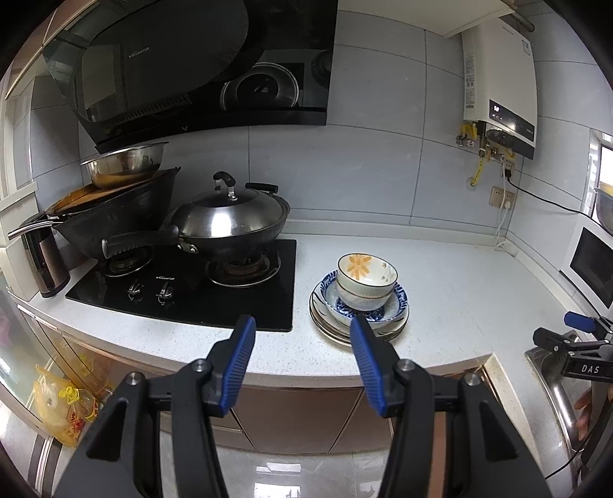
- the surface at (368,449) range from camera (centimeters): 72
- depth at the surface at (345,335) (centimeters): 37
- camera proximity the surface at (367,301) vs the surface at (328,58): surface at (367,301)
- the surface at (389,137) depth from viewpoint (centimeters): 67
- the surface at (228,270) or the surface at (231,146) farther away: surface at (231,146)
